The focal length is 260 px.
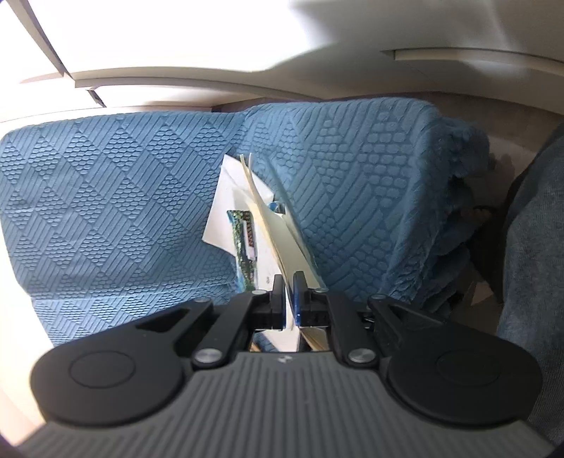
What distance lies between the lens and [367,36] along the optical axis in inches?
9.69

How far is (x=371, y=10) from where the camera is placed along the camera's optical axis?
18.1 cm

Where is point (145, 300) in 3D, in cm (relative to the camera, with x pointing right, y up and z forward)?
(-31.8, -18.5, 49.7)

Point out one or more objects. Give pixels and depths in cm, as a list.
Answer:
- blue textured cloth [105,190]: 37.1 cm

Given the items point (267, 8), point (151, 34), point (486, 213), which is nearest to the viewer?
point (267, 8)

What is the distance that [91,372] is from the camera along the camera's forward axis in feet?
0.130

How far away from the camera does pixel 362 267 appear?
0.239 meters

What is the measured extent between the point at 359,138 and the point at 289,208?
0.140m

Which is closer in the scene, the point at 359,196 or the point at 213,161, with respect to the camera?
the point at 359,196

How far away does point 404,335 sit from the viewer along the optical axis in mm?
60

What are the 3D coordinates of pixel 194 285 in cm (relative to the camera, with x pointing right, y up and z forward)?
(-19.4, -14.2, 50.4)

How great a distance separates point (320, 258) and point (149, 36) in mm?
360

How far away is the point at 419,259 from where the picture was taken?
0.677ft

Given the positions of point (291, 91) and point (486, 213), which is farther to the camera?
point (291, 91)

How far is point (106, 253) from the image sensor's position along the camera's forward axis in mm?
402

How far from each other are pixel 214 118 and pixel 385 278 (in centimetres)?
37.3

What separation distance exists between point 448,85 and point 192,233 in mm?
564

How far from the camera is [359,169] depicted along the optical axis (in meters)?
0.233
